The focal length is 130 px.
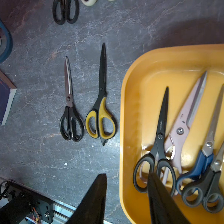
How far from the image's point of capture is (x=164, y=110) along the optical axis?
0.199 metres

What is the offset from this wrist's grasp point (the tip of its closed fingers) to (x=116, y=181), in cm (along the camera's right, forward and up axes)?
(0.0, 18.2, -9.1)

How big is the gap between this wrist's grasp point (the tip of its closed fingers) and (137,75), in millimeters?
132

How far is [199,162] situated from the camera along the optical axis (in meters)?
0.186

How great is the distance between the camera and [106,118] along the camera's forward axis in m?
0.260

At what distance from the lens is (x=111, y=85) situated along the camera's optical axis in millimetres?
242

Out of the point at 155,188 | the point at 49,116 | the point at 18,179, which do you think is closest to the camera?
the point at 155,188

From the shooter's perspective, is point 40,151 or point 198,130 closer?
point 198,130

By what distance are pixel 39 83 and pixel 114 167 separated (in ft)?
0.842

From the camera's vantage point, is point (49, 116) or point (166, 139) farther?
point (49, 116)

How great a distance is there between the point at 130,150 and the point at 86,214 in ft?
0.496

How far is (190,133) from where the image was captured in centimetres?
19.4

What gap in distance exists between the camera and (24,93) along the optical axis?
0.354m

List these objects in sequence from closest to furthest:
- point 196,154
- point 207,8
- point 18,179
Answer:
1. point 207,8
2. point 196,154
3. point 18,179

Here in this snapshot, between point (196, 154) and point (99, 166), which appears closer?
point (196, 154)

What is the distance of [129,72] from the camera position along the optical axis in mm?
156

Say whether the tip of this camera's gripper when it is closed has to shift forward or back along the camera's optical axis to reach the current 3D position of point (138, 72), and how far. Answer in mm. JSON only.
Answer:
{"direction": "forward", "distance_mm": 79}

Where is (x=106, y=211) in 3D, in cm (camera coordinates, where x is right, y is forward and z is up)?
(-1.1, 30.3, -22.0)

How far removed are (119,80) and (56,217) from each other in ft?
1.358

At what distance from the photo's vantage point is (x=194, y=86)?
0.580ft

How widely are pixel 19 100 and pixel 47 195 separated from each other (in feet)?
0.861

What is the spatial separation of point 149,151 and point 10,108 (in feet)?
1.306

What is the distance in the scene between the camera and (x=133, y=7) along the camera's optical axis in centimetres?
20.2

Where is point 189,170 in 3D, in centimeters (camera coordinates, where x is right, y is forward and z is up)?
(13.4, 20.3, -9.4)

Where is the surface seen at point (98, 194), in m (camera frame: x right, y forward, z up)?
(-0.007, 0.077, -0.046)

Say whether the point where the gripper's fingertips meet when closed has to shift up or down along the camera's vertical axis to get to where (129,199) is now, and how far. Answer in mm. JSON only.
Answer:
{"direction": "down", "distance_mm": 85}

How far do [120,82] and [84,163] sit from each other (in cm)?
19.6
